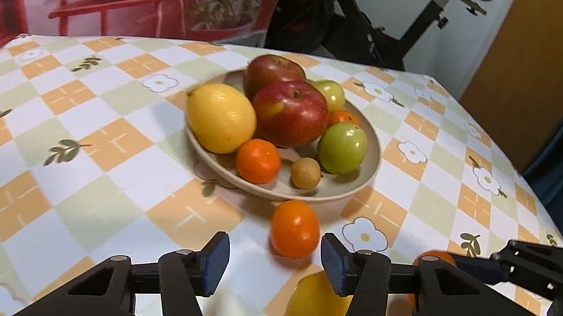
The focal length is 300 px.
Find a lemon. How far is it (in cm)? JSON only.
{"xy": [220, 118], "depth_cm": 22.7}
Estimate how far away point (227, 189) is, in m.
0.24
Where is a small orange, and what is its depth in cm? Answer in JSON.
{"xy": [258, 160], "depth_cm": 23.3}
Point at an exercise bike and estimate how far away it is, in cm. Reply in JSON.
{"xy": [305, 22], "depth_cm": 125.4}
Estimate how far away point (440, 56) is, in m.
1.20
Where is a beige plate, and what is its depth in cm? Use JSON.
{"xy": [334, 186], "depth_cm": 26.5}
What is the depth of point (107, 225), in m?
0.19
